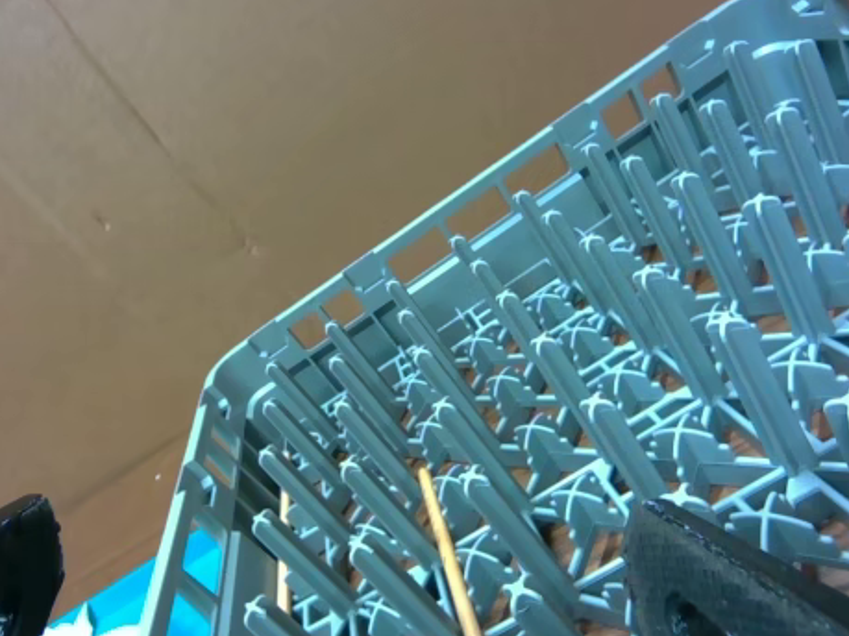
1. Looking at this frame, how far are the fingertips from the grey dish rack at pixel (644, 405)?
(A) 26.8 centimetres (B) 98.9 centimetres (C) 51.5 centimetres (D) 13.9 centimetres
A
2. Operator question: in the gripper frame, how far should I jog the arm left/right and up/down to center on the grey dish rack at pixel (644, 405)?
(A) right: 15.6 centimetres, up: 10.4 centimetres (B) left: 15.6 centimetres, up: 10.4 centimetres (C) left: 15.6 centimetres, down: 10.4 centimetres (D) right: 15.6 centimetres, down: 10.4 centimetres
D
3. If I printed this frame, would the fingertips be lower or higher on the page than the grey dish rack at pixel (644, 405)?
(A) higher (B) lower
B
